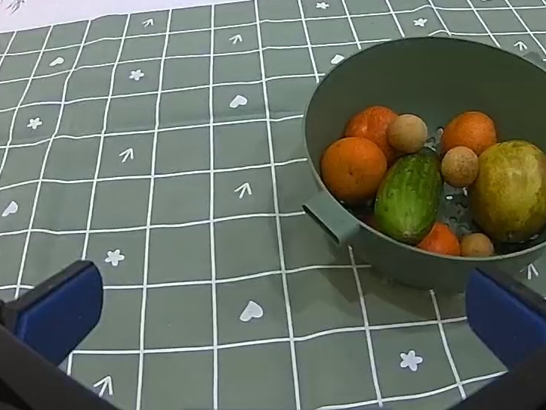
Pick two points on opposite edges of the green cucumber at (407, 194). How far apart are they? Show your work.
Actual size ~ 3.5 cm
Edge pixels: (378, 189), (439, 201)
Size in the image = sqrt((439 - 378)**2 + (201 - 189)**2) = 62 px
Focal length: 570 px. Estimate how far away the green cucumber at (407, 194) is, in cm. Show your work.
Depth = focal length * actual size / size in the image = 570 * 3.5 / 62 = 32.2 cm
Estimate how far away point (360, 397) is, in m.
0.300
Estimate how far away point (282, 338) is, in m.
0.334
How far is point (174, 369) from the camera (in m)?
0.320
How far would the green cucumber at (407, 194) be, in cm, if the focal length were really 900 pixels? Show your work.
Depth = focal length * actual size / size in the image = 900 * 3.5 / 62 = 50.8 cm
